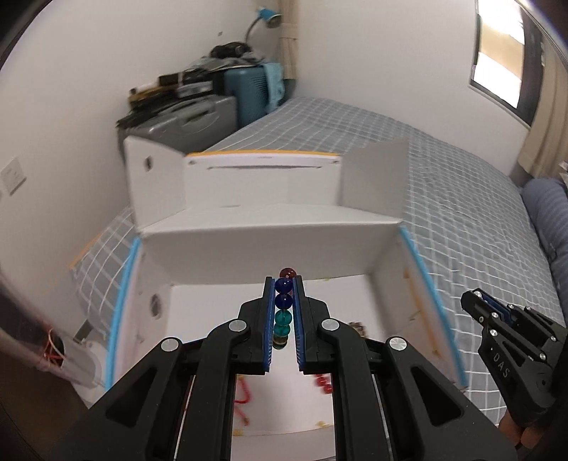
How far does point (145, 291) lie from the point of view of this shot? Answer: about 0.216 m
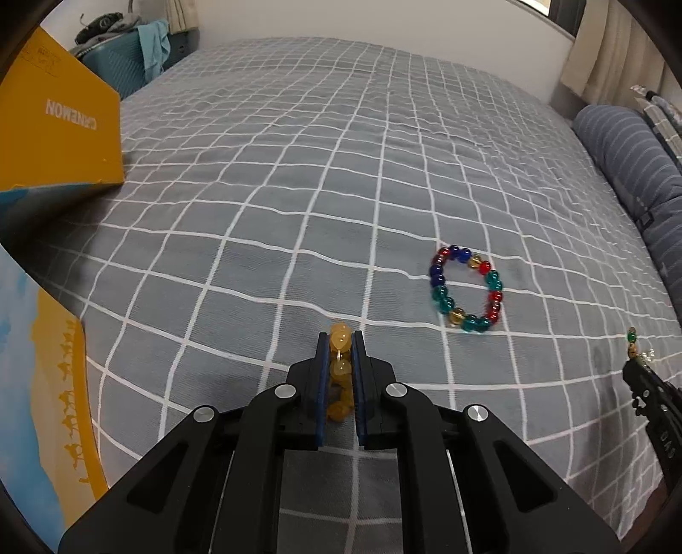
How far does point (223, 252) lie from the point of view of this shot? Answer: about 0.159 m
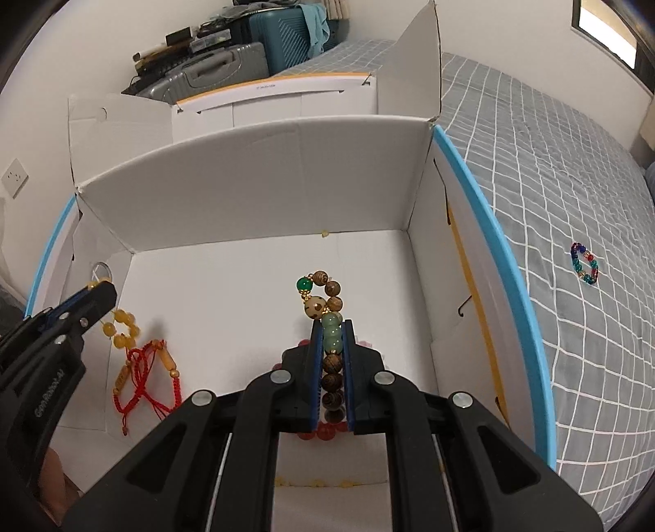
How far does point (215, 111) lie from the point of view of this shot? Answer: about 0.315 m
